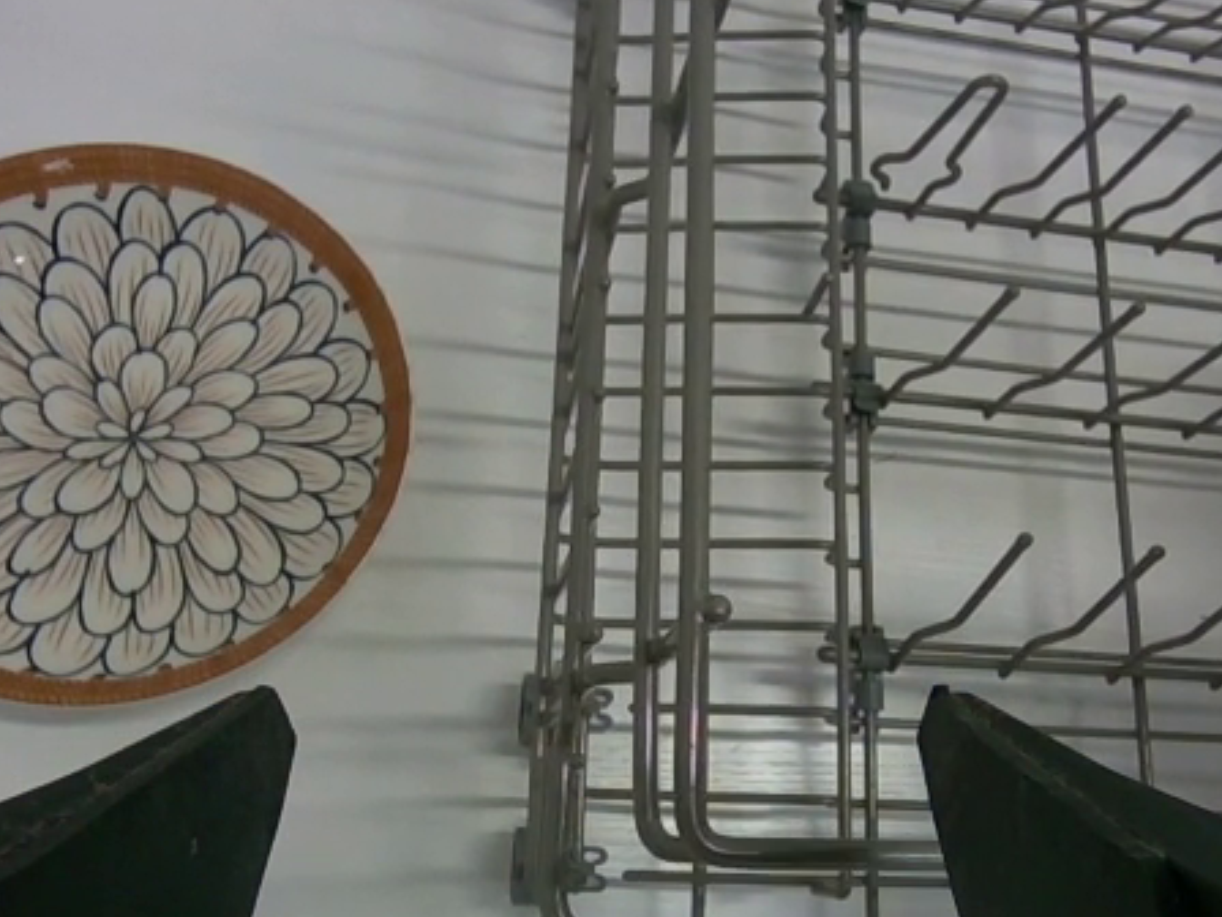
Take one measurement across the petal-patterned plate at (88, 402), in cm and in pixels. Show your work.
True span ≈ 20.5 cm
Edge pixels: (90, 146), (90, 702)
Apparent span = 702 - 146 = 556 px
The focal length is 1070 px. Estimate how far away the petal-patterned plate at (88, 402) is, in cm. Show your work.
Depth = focal length × true span / apparent span = 1070 × 20.5 / 556 = 39.5 cm
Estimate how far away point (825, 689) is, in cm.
40.5
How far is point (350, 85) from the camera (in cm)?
44.4
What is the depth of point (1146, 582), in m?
0.443
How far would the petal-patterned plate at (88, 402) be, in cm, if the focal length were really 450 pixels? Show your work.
Depth = focal length × true span / apparent span = 450 × 20.5 / 556 = 16.6 cm
